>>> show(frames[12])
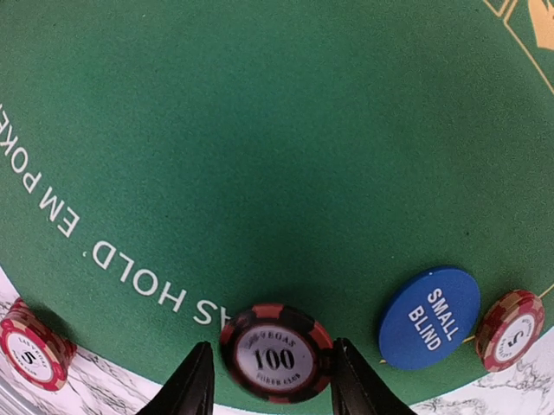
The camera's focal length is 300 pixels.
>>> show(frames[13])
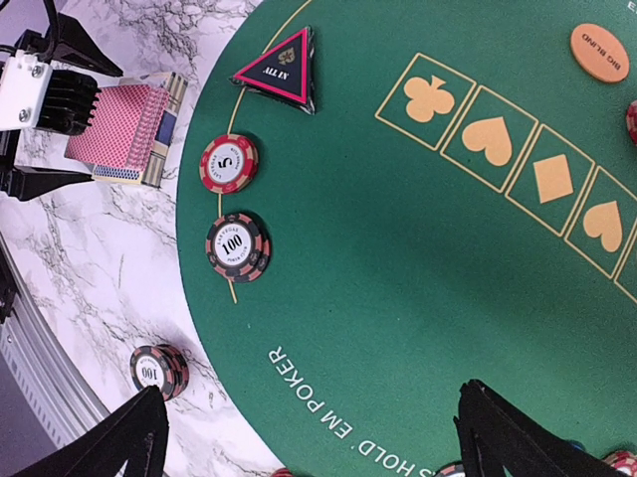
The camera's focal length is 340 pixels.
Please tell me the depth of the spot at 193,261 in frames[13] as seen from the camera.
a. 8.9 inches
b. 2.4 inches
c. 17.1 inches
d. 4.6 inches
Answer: a
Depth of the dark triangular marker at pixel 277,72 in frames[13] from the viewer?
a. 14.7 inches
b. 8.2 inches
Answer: b
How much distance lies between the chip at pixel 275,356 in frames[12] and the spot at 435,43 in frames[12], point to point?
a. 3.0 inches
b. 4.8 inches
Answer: b
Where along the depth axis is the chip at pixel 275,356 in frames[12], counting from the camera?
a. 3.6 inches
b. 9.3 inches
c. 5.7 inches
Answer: a
